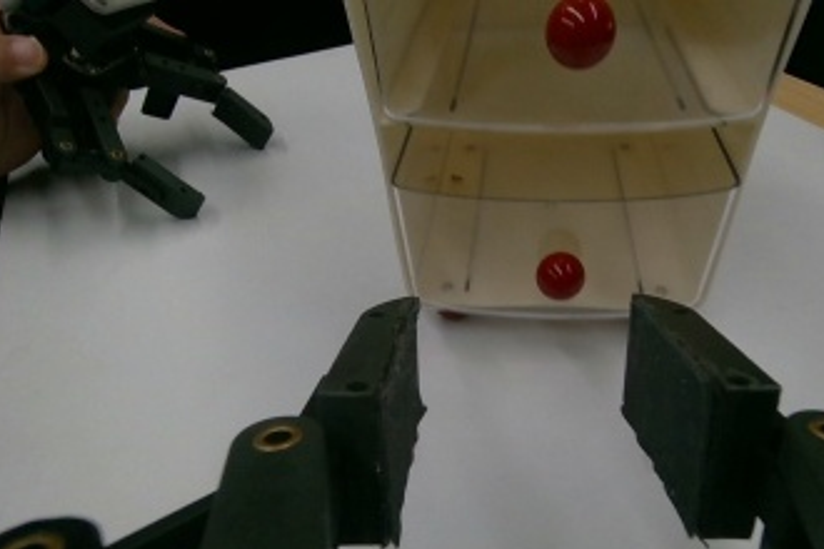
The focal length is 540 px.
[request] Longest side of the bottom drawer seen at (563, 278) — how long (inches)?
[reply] 4.9 in
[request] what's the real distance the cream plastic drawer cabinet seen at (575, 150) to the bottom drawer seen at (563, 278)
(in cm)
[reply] 5.0 cm
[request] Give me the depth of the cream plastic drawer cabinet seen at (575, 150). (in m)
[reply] 0.183 m
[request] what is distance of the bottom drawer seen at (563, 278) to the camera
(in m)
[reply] 0.211 m
